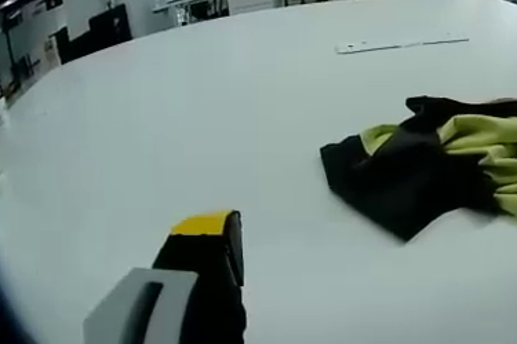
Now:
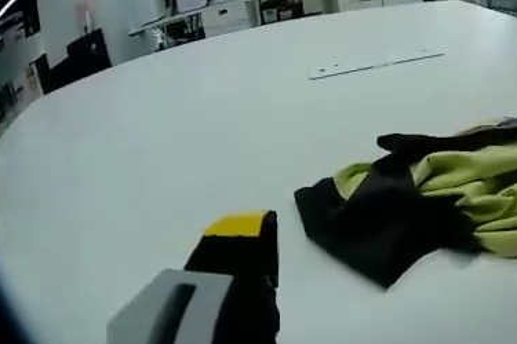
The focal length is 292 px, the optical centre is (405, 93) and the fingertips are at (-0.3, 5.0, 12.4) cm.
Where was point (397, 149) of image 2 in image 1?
[424, 110]
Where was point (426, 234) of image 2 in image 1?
[448, 191]
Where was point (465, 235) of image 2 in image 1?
[485, 196]
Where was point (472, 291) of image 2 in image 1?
[490, 250]
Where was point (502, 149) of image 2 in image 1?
out of view
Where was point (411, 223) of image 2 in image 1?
[435, 177]
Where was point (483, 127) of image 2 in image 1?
[505, 99]
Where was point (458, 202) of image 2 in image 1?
[481, 162]
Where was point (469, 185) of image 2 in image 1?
[492, 146]
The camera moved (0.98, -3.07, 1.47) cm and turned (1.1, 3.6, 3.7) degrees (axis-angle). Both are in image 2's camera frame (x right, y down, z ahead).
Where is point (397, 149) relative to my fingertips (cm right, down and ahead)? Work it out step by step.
Match in image 1: (424, 110)
Lens distortion: small
Corrected for the turn = (424, 110) rotated by (-1.1, -3.6, -3.7) degrees = (407, 115)
Shift in y = 115 − 149 = -34 px
Pixels from centre = 115 − 93 = 22 px
Depth = (focal length × move down − pixels from centre × move ahead) / shift = (292 × (-3.07) − 22 × 1.47) / (-34) = (-896.44 − 32.34) / (-34) = -928.78 / (-34) = 27.3 cm
Right of the camera = (x − centre x) × depth / focal length = (397 − 405) × 27.3 / 292 = -0.7 cm
Down from the camera = (y − centre y) × depth / focal length = (149 − 93) × 27.3 / 292 = 5.2 cm
From the fingertips = (right, down, depth) − fingertips = (-0.7, 5.2, 27.3) − (-0.3, 5.0, 12.4) = (-0.4, 0.2, 14.9) cm
Would the fingertips close on that exact spot? no
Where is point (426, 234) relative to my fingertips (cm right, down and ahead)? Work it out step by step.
Match in image 1: (448, 191)
Lens distortion: too large to triangulate
Depth by eye ≈ 22.0 cm
Right of the camera ≈ 1.7 cm
Down from the camera ≈ 11.7 cm
From the fingertips = (right, down, depth) − fingertips = (1.7, 11.7, 22.0) − (-0.3, 5.0, 12.4) = (2.0, 6.7, 9.6) cm
Would the fingertips close on that exact spot? no
